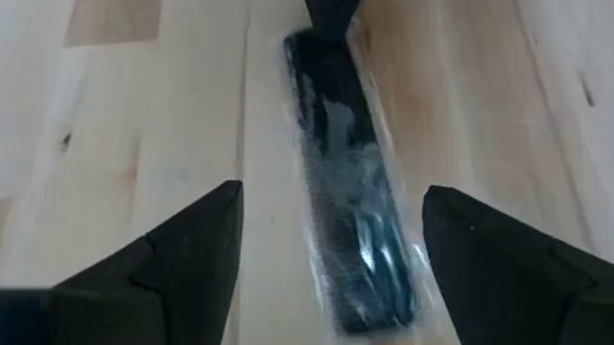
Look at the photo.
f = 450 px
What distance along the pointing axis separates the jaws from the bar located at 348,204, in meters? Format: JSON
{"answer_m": 0.048}
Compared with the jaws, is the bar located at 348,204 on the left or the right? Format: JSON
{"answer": "right"}
